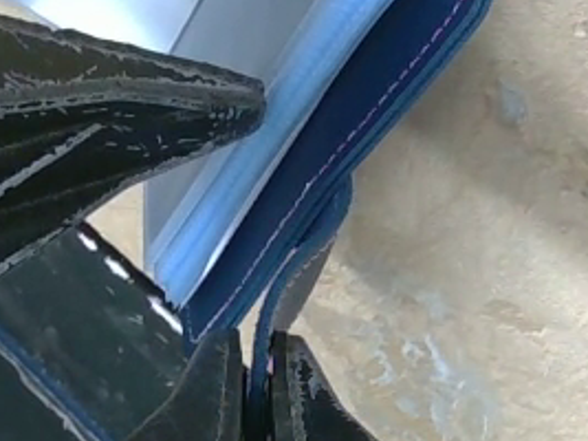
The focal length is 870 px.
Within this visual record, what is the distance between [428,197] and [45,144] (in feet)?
0.336

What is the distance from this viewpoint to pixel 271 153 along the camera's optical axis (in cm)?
16.4

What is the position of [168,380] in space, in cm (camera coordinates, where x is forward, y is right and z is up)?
(26.7, -3.9, -5.0)

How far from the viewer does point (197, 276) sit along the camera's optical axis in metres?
0.181

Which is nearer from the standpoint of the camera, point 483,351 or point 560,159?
point 560,159

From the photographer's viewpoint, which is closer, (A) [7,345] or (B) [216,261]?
(B) [216,261]

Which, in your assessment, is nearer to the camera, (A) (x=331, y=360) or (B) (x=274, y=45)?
(B) (x=274, y=45)

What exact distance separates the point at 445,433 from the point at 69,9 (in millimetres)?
149

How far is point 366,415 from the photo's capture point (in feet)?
0.768

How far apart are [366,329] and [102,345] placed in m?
0.097

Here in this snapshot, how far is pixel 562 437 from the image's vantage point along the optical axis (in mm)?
205

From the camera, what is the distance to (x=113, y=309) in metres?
0.272

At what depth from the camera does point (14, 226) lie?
148 mm

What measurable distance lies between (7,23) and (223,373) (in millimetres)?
55

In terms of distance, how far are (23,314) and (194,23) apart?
0.133 metres

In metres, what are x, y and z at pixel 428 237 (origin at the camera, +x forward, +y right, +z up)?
(0.210, 0.032, -0.004)

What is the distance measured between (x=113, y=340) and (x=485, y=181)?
0.136 metres

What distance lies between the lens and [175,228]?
18.3 centimetres

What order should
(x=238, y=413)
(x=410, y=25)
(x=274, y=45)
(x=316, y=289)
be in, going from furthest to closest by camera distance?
(x=316, y=289) → (x=274, y=45) → (x=410, y=25) → (x=238, y=413)

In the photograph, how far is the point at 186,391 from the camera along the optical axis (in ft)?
0.370

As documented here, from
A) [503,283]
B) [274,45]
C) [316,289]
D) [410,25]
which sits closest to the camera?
[410,25]

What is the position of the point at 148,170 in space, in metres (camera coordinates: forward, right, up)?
(0.156, -0.026, 0.009)

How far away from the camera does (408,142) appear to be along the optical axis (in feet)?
0.675
